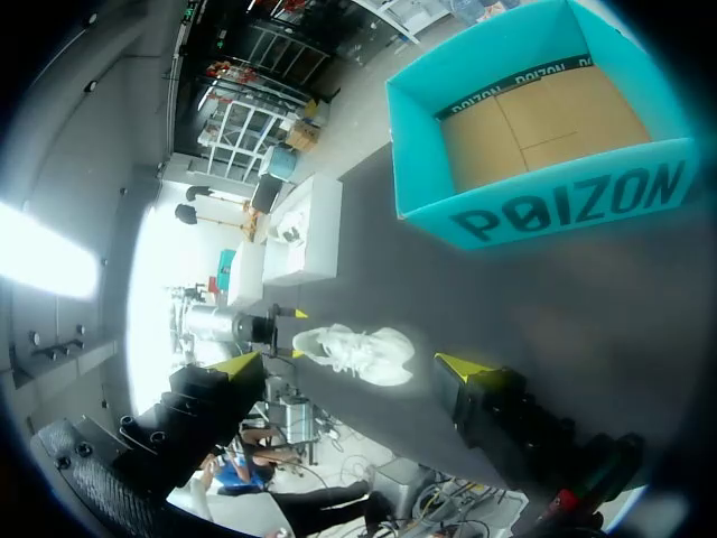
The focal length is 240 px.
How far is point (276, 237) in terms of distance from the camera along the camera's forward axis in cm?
88.9

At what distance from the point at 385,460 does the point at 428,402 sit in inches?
54.40

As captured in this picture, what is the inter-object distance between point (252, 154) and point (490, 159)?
423.4 centimetres

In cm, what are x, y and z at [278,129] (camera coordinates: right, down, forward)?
(-125.6, -243.6, 343.5)

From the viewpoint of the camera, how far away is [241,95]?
7.244 feet

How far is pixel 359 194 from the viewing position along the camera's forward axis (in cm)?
60.6

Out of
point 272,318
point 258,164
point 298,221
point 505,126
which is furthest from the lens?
point 258,164

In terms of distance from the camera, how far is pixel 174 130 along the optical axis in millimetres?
3158

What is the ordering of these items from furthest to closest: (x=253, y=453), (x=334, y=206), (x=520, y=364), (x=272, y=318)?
(x=253, y=453) > (x=334, y=206) > (x=272, y=318) > (x=520, y=364)

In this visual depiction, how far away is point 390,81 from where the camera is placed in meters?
0.308

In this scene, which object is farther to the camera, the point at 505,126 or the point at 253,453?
the point at 253,453

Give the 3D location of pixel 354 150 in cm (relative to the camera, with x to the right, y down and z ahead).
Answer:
(3.5, -119.3, 215.0)

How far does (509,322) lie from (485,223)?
0.471 ft

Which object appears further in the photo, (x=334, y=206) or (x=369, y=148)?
(x=369, y=148)

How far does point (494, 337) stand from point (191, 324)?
72.9 centimetres

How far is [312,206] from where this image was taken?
608 millimetres

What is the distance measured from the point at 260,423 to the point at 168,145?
17.750 feet

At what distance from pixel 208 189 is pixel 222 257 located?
10.296ft

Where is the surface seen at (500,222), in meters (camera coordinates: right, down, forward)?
(0.170, -0.054, 0.227)

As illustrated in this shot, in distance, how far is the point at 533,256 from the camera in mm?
250

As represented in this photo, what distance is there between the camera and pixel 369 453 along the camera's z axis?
135.1 cm

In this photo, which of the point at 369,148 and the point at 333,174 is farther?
the point at 333,174

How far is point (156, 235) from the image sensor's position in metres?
3.379
